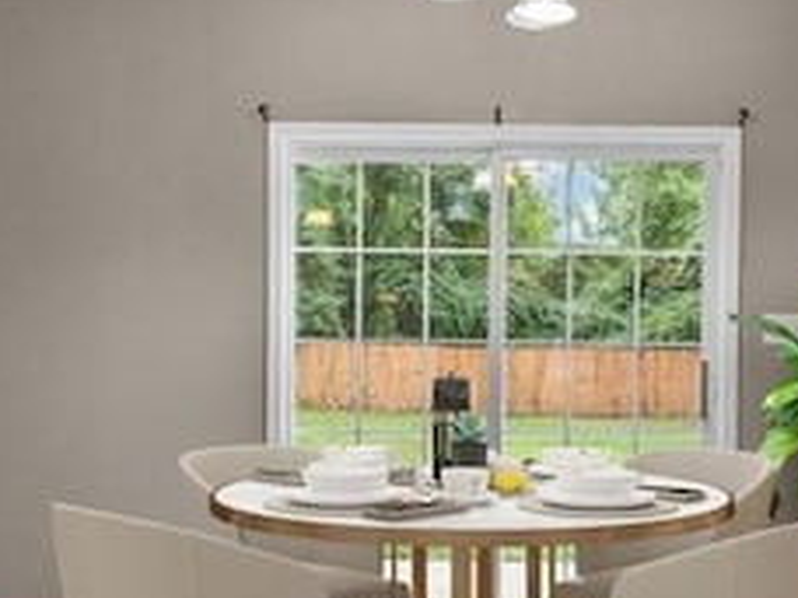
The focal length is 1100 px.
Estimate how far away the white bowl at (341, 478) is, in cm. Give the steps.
Endpoints: (303, 481), (388, 480)
Physical size ~ 18.2 cm
Size in pixels = sqrt((388 - 303)**2 + (481 - 480)**2) = 85 px
Depth = focal length * physical size / size in pixels = 1100 * 18.2 / 85 = 235.5 cm
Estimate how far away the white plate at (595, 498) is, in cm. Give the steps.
Endpoints: (534, 497), (656, 495)
Physical size ~ 25.1 cm
Size in pixels = sqrt((656 - 534)**2 + (497 - 495)**2) = 122 px
Depth = focal length * physical size / size in pixels = 1100 * 25.1 / 122 = 226.3 cm
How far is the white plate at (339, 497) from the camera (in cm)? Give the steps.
Endpoints: (283, 498), (411, 496)
Physical size ~ 26.8 cm
Size in pixels = sqrt((411 - 283)**2 + (498 - 496)**2) = 128 px
Depth = focal length * physical size / size in pixels = 1100 * 26.8 / 128 = 230.3 cm
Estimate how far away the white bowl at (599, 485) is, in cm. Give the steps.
Endpoints: (546, 488), (639, 483)
Physical size ~ 19.5 cm
Size in pixels = sqrt((639 - 546)**2 + (488 - 483)**2) = 93 px
Depth = focal length * physical size / size in pixels = 1100 * 19.5 / 93 = 230.6 cm
